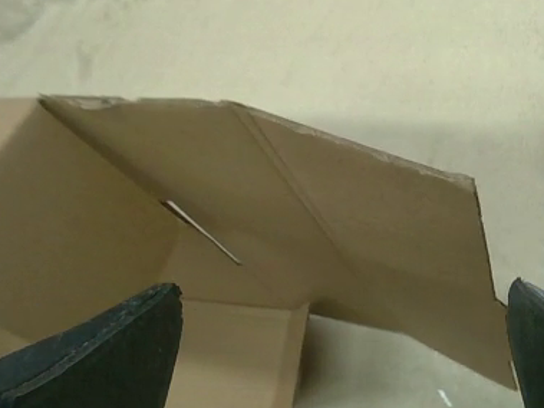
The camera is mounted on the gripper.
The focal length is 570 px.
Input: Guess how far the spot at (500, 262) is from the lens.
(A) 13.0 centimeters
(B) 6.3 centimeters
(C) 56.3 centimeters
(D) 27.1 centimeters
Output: D
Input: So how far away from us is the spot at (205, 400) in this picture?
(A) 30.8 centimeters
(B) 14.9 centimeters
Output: A
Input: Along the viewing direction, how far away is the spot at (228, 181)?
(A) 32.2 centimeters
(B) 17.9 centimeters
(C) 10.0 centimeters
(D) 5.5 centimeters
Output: B
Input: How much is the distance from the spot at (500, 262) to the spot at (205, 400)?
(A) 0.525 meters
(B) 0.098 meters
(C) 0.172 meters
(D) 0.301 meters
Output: C
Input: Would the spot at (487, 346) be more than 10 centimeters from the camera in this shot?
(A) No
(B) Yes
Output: B
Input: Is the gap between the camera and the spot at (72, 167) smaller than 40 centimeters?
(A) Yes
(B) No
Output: A
